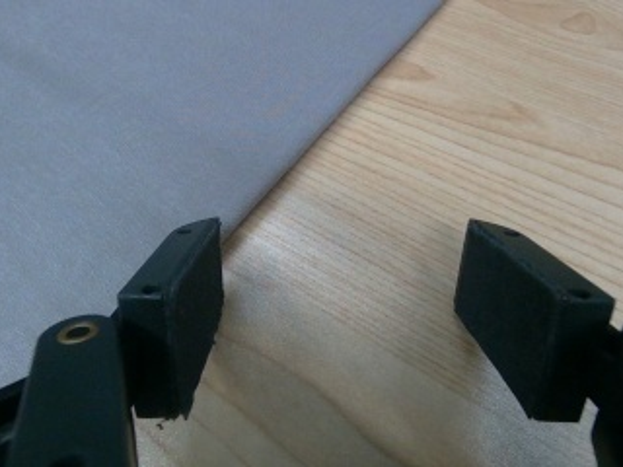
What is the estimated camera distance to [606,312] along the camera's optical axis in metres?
0.063

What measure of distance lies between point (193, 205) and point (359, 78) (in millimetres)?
78

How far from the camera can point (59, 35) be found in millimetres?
156

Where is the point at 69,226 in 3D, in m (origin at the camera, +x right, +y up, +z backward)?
(-0.060, 0.002, -0.103)

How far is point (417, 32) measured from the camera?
0.530 feet

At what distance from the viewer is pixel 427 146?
0.438ft

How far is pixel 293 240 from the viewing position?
0.116m

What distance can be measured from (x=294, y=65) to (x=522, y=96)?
0.079 m

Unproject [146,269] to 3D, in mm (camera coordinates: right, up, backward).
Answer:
(-28, -6, -71)

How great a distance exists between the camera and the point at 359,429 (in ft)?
0.305

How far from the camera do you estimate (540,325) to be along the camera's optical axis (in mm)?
67

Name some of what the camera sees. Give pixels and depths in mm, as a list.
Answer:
- hem (84,127): 125 mm

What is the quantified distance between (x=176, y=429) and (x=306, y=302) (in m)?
0.041

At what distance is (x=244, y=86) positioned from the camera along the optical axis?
14.5 centimetres

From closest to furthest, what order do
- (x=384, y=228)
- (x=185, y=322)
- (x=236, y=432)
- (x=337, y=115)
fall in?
(x=185, y=322)
(x=236, y=432)
(x=384, y=228)
(x=337, y=115)

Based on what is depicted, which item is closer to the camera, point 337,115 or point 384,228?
point 384,228

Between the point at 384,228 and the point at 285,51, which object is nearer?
the point at 384,228

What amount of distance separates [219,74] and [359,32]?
5.6 centimetres
